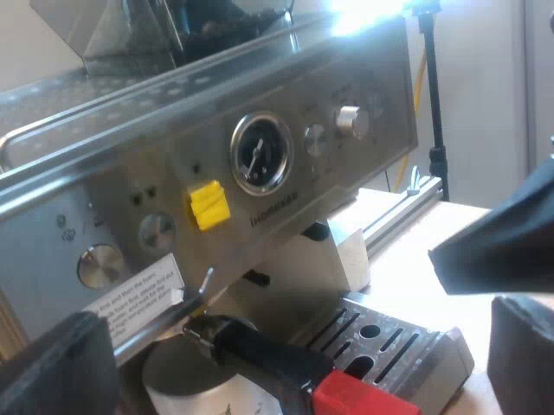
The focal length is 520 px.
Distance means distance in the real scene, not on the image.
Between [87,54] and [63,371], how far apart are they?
1.078 feet

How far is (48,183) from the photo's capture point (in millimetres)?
203

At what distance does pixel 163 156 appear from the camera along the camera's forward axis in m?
0.238

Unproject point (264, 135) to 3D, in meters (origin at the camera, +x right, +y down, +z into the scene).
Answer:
(-0.011, -0.047, 0.285)

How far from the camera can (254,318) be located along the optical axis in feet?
1.484

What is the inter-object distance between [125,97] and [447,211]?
1.863 feet

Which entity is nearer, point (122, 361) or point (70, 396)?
point (70, 396)

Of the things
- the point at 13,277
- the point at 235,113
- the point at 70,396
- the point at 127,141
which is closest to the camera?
the point at 70,396

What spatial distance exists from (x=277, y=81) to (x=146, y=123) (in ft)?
0.279

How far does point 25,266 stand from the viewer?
7.92 inches

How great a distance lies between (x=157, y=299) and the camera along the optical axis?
0.246 meters

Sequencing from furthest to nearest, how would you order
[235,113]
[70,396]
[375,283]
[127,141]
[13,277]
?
[375,283] > [235,113] > [127,141] > [13,277] > [70,396]

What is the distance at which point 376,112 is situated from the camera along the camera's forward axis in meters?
0.354

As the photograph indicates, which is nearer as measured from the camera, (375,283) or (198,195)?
(198,195)

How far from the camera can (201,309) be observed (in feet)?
0.884

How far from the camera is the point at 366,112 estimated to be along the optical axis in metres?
0.337

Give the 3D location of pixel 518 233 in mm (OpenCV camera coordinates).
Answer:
(99, 6, 224)

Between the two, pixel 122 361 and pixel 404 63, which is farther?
pixel 404 63

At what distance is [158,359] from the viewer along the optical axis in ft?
1.148

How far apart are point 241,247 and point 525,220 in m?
0.139

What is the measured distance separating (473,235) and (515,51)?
132.4 centimetres

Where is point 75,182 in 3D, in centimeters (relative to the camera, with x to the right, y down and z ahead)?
(-8.3, -1.5, 21.0)

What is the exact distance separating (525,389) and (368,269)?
52.5 cm
